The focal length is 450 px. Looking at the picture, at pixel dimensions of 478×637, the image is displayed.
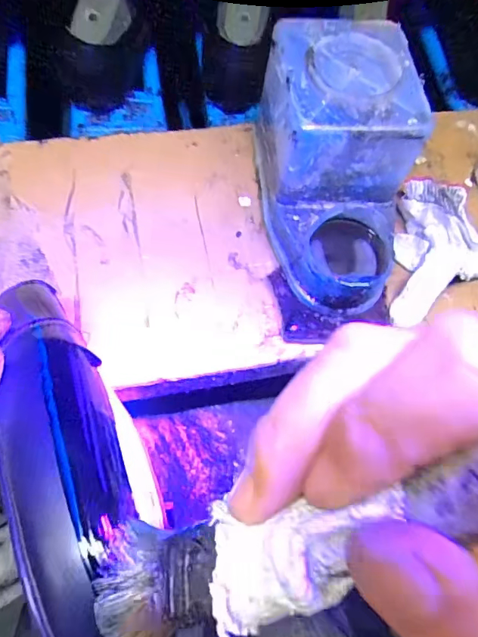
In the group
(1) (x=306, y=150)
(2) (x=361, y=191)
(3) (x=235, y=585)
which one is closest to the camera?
(3) (x=235, y=585)

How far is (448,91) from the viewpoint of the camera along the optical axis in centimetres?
52.7

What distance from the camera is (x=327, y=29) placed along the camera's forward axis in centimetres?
32.9

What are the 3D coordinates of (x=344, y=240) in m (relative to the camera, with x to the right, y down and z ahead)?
(0.087, -0.064, 0.371)

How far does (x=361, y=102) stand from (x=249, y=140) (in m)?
0.143

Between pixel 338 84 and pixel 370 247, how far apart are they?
4.81 inches

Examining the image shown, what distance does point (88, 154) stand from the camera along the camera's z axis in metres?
0.407

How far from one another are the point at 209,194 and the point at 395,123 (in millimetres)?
166

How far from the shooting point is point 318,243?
36.5cm

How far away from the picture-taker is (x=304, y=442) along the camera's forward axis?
97 mm

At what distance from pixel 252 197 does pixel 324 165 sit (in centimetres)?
9.5

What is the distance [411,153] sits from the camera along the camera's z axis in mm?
321

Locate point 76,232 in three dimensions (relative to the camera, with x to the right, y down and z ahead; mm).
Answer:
(-137, -72, 381)

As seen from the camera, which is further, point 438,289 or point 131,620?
point 438,289

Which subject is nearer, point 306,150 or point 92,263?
point 306,150

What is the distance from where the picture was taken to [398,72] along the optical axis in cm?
31.8

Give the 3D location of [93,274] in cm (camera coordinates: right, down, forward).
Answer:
(-11.8, -3.5, 36.6)

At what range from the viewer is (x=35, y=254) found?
370 mm

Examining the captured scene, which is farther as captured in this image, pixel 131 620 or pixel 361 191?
pixel 361 191

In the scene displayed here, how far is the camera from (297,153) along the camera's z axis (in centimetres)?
31.2

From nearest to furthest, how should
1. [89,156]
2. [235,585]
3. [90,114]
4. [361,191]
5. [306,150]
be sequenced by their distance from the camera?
[235,585]
[306,150]
[361,191]
[89,156]
[90,114]

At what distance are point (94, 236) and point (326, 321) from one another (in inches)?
8.10

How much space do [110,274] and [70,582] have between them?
0.893 feet
